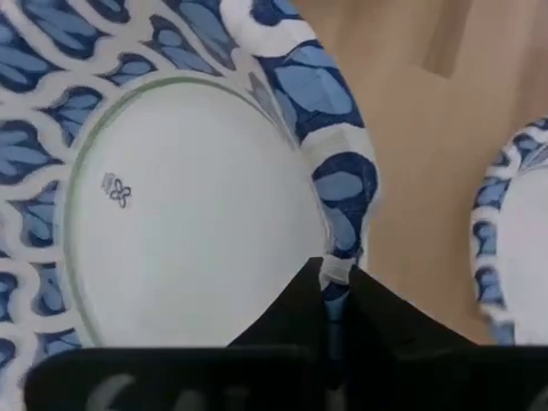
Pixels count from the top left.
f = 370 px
Please tell me the depth of the spot at pixel [523, 56] as seen from the camera. Report lengths in mm. A rough figure will do. Tell me briefly. Answer: Around 262 millimetres.
Which one's nearer, the spot at pixel [357, 54] or the spot at pixel [182, 168]? Tell me briefly. Answer: The spot at pixel [182, 168], it seems.
depth check: the spot at pixel [360, 290] vs the spot at pixel [147, 71], which is farther
Tell me briefly. Answer: The spot at pixel [147, 71].
What's the 3D distance the spot at pixel [451, 45] to the spot at pixel [21, 256]? Report lengths in mm. A rough figure will do. Tell me briefly. Answer: Just about 285 millimetres.
For this image, determine the depth of the spot at pixel [451, 45]. Report lengths in mm. A rough figure will do. Tell me briefly. Answer: Looks like 256 millimetres.
